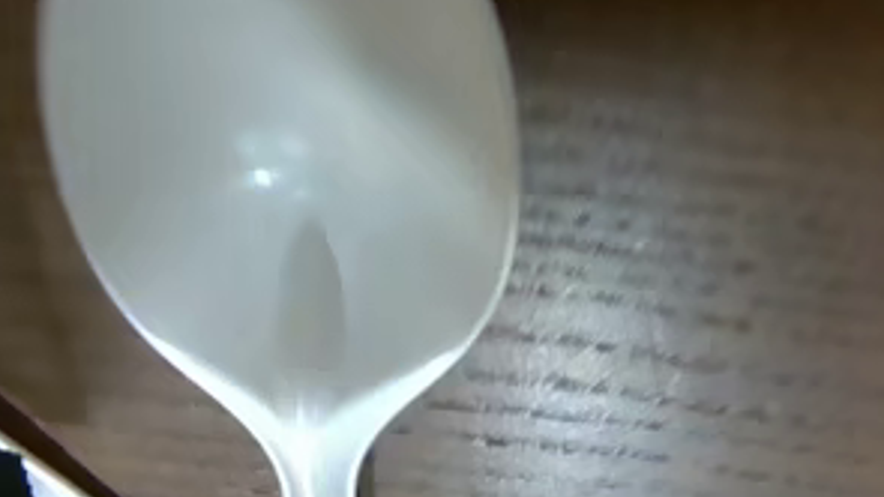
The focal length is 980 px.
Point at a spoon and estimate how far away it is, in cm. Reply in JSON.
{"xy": [280, 109], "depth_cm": 8.5}
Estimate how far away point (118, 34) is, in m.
0.08
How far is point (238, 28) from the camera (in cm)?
8.2
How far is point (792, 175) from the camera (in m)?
0.09
